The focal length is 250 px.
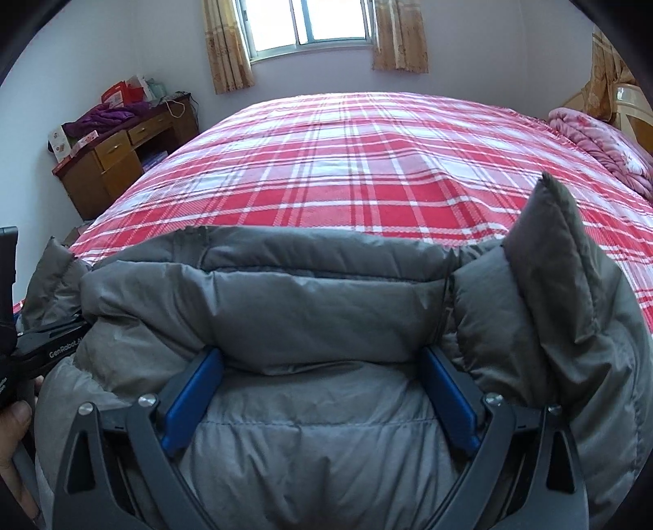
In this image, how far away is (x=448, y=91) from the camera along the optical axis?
4.321 ft

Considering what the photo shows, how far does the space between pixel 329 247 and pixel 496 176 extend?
0.919 feet

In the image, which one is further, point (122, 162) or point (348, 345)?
point (122, 162)

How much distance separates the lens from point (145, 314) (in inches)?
4.57

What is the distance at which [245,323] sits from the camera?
0.114 meters

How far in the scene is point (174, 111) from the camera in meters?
1.413

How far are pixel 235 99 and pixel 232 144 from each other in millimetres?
1748

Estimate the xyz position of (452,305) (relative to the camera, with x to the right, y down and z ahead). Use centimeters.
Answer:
(6.9, 1.4, 11.7)

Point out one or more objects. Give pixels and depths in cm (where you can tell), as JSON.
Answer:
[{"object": "pink blanket", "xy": [588, 139]}, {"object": "bed", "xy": [347, 171], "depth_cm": 27.2}]

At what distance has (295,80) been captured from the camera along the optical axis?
1.474 metres

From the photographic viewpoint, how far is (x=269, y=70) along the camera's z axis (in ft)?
4.635

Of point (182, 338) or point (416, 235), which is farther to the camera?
point (416, 235)

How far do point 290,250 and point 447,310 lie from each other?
0.287ft

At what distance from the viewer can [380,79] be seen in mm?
1383

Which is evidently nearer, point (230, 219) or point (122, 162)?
point (230, 219)

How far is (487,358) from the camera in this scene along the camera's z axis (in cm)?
9.2

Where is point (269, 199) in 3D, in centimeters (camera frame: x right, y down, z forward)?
(-5.2, -8.3, 24.9)

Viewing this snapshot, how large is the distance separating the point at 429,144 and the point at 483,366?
1.164 feet
